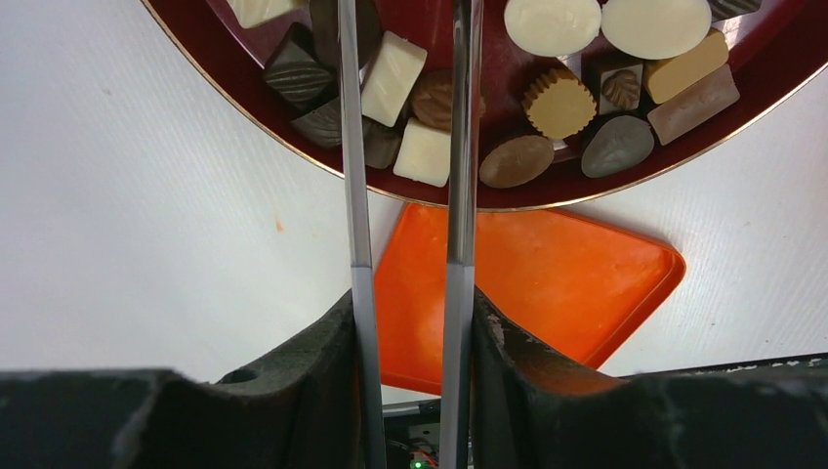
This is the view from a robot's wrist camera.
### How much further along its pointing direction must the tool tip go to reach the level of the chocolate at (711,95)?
3.3in

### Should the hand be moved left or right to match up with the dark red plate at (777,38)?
right

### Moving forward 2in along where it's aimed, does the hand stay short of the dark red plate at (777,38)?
yep

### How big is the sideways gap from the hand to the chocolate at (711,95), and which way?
right: 5.2in

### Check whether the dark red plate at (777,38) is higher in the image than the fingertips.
yep

